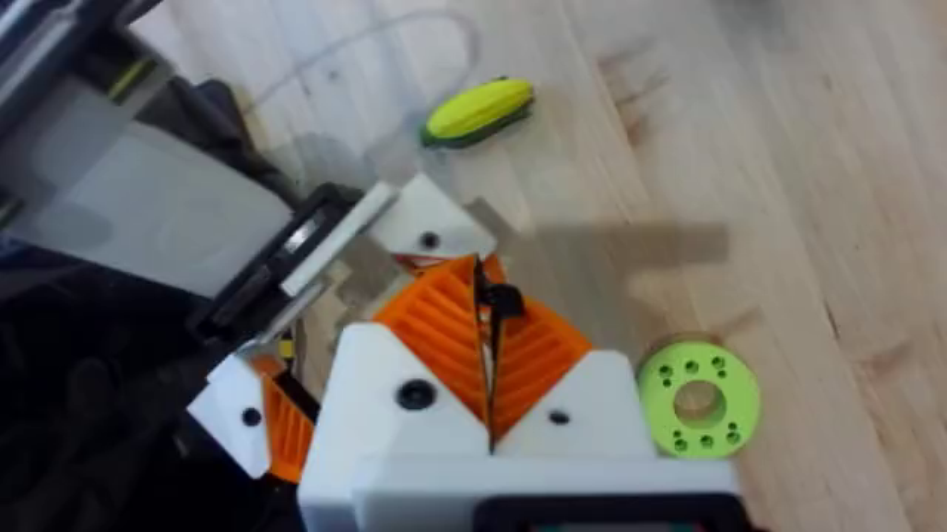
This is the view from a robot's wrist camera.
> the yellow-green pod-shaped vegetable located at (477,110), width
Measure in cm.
3.9 centimeters
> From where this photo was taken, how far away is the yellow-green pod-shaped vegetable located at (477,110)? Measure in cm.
40.1 centimeters
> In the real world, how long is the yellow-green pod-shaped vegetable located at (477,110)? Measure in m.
0.093 meters
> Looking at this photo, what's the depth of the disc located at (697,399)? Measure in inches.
16.5 inches
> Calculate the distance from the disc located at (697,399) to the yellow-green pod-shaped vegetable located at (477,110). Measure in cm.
27.9 centimeters
